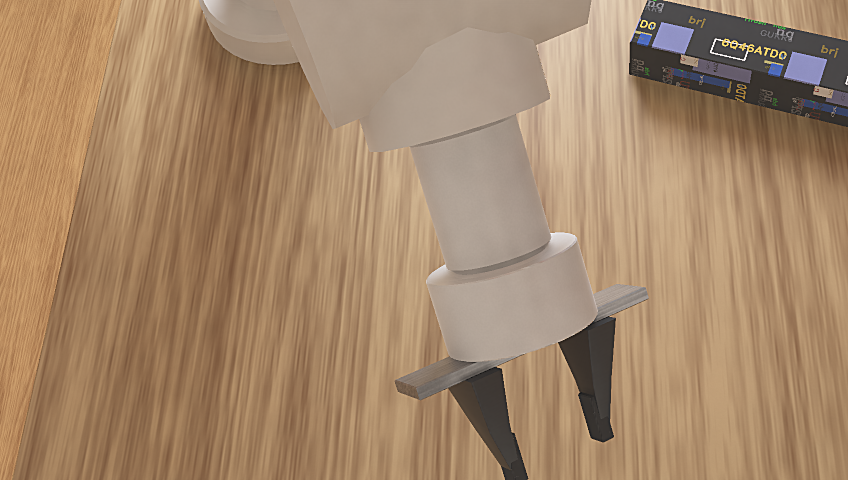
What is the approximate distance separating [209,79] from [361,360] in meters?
0.284

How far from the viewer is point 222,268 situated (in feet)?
2.854

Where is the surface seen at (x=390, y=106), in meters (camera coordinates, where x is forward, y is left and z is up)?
(0.481, 0.013, 0.053)

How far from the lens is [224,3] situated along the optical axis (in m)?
0.952

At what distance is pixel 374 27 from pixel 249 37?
499mm

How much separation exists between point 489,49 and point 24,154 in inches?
69.87

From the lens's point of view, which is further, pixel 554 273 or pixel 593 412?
pixel 593 412

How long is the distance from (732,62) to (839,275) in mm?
168

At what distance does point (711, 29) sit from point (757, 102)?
0.063 meters

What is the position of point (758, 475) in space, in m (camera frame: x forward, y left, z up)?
(0.743, -0.206, -0.145)

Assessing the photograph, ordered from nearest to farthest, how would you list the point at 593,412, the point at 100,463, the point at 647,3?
the point at 593,412, the point at 100,463, the point at 647,3

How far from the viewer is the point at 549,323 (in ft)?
1.626

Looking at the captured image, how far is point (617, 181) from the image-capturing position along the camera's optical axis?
2.833 feet

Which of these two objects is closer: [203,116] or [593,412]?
[593,412]

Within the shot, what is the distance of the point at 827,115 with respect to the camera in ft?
2.816

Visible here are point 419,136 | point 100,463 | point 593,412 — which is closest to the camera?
point 419,136

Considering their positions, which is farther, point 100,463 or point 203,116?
point 203,116

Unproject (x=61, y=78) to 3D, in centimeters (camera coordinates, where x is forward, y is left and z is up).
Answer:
(217.3, 65.1, 29.0)

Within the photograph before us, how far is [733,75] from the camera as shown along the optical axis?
862mm

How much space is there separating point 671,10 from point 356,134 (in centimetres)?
25.0

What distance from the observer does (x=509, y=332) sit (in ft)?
1.623

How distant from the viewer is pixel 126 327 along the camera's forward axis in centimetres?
85.5

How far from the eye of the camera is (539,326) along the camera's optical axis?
0.495 meters
